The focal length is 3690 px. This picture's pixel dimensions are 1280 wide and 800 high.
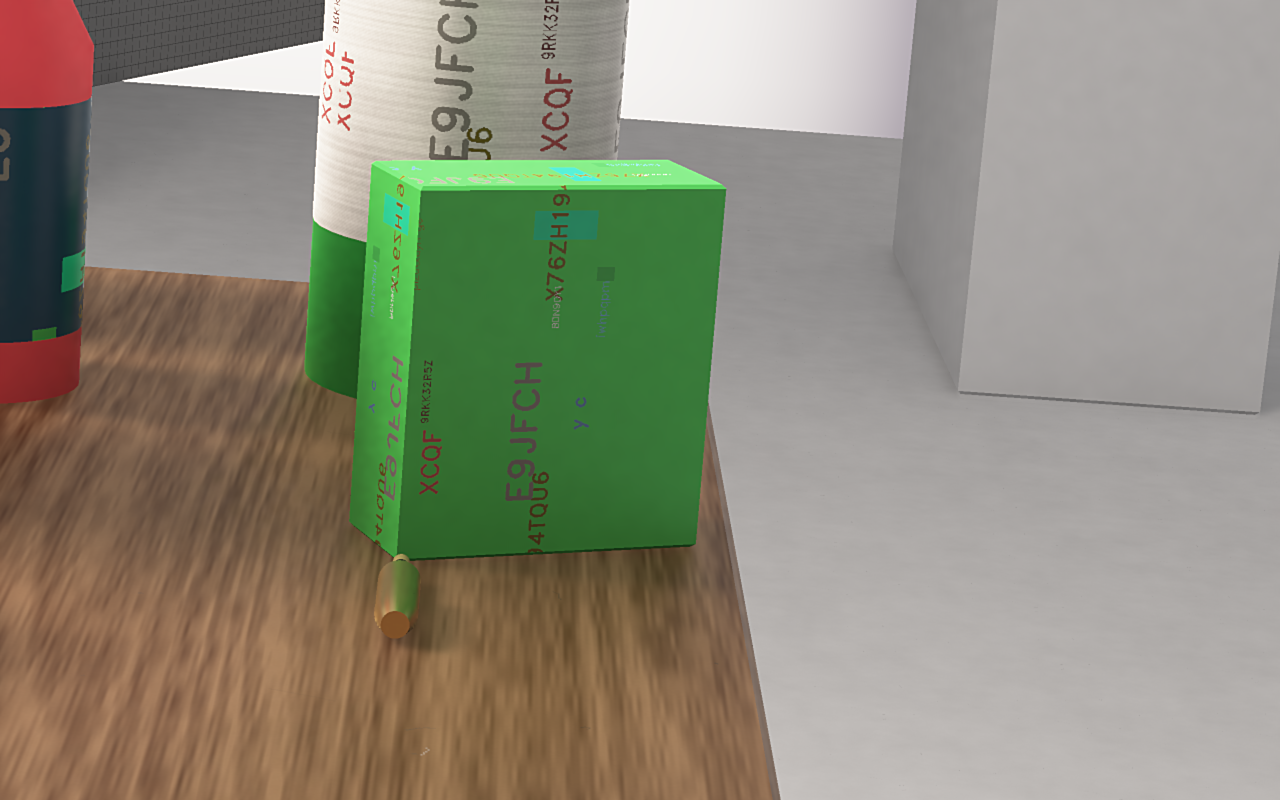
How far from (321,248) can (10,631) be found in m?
0.229

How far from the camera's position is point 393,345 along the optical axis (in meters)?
0.783

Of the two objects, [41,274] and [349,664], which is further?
[41,274]

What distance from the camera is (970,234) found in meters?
3.733

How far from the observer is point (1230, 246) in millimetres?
3716

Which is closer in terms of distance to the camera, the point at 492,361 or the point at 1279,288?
the point at 492,361

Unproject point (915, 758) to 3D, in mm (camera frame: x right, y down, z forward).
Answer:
(196, 256, 2634)

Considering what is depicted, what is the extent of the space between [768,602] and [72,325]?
6.896 ft

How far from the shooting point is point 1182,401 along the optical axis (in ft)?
12.315

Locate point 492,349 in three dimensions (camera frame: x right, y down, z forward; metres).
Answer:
(-0.031, -0.011, 0.782)

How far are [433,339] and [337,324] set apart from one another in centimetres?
15.1

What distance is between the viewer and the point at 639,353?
31.38 inches

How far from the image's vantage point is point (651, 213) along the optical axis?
31.10 inches

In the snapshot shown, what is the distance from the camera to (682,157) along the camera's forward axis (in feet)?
16.316

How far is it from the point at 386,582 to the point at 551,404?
0.068 m

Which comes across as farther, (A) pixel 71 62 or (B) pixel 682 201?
(A) pixel 71 62

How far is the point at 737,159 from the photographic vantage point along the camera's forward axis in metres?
4.992
